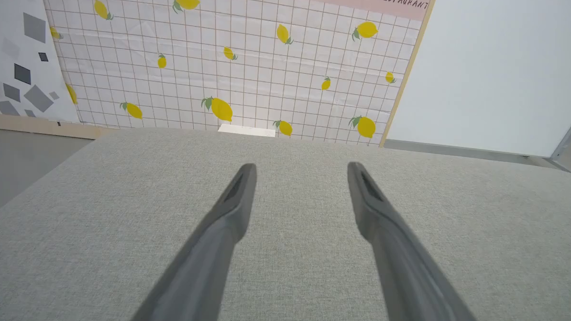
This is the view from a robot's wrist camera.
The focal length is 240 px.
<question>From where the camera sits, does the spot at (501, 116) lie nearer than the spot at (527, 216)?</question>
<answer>no</answer>
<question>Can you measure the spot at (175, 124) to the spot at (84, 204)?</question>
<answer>~0.694m</answer>
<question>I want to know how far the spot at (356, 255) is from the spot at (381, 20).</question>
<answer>~0.746m</answer>
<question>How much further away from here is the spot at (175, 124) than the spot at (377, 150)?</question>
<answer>~0.460m</answer>
